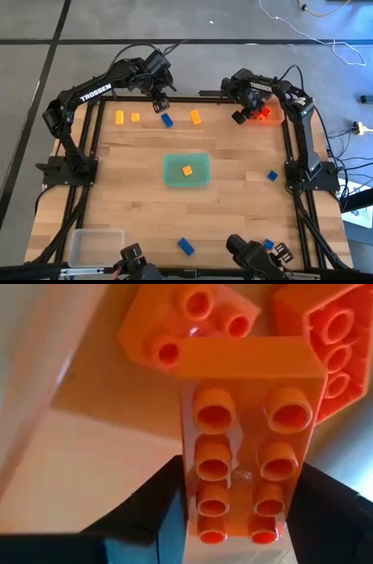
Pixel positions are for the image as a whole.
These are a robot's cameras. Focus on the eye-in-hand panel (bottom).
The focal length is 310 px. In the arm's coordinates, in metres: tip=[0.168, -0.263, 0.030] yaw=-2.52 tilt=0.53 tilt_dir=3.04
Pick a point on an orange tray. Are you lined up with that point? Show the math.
Orange tray: pixel (75, 434)
Going straight down, the gripper lands at: (226, 477)
Error right in the image ≈ -0.046 m
Error up in the image ≈ -0.002 m
Image right, in the arm's axes = (cos(yaw), sin(yaw)) = (cos(-2.52), sin(-2.52)) = (-0.813, -0.582)
Image up, in the arm's axes = (-sin(yaw), cos(yaw)) = (0.582, -0.813)
Move = error right · image right + error up · image up = -0.046 · (-0.813, -0.582) + (-0.002) · (0.582, -0.813) = (0.036, 0.028) m
New position = tip + move = (0.168, -0.263) + (0.036, 0.028) = (0.204, -0.235) m
Length of the move = √(0.036² + 0.028²) = 0.046 m
Lined up (within 0.02 m)? 0.046 ≥ 0.02, so no
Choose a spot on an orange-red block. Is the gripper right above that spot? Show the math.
Orange-red block: pixel (244, 434)
Going straight down, the gripper lands at: (226, 477)
Error right in the image ≈ -0.006 m, after correcting for the viewing angle (in raw pixels, the point is right of the landing spot)
Error up in the image ≈ 0.035 m
Image right, in the arm's axes = (cos(yaw), sin(yaw)) = (cos(-2.52), sin(-2.52)) = (-0.813, -0.582)
Image up, in the arm's axes = (-sin(yaw), cos(yaw)) = (0.582, -0.813)
Move = error right · image right + error up · image up = -0.006 · (-0.813, -0.582) + 0.035 · (0.582, -0.813) = (0.025, -0.025) m
New position = tip + move = (0.168, -0.263) + (0.025, -0.025) = (0.193, -0.288) m
Length of the move = √(0.025² + (-0.025)²) = 0.035 m
Lined up (within 0.02 m)? 0.035 ≥ 0.02, so no
